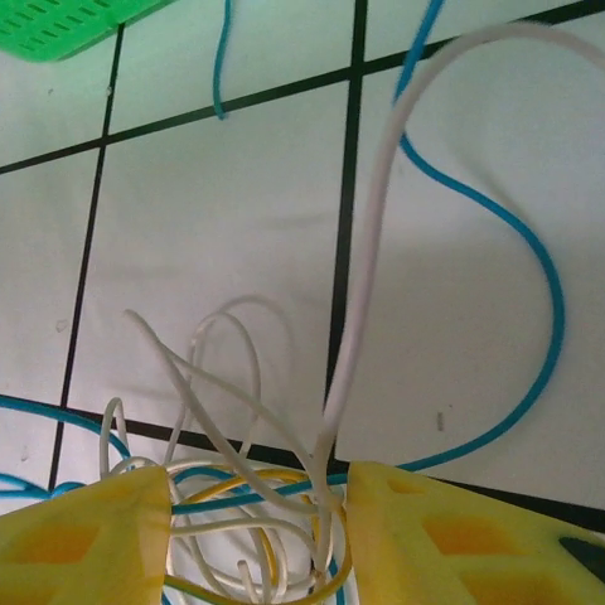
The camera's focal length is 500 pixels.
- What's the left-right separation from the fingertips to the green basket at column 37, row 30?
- My estimate is 7.9 centimetres left.
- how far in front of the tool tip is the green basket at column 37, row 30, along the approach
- 13.8 centimetres ahead.
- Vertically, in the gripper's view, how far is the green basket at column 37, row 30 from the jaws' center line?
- Jog 8.2 centimetres up.
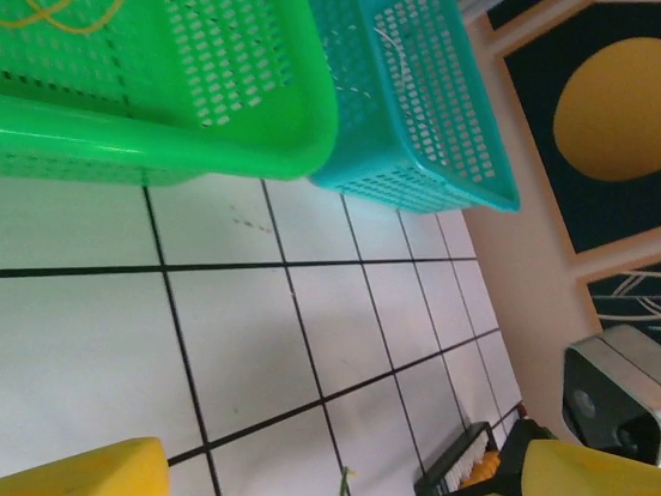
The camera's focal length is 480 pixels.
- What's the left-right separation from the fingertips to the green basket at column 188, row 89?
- My estimate is 9.5 centimetres left.
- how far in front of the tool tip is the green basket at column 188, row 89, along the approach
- 24.9 centimetres ahead.
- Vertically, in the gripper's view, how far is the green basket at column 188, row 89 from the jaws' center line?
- Jog 5.4 centimetres up.
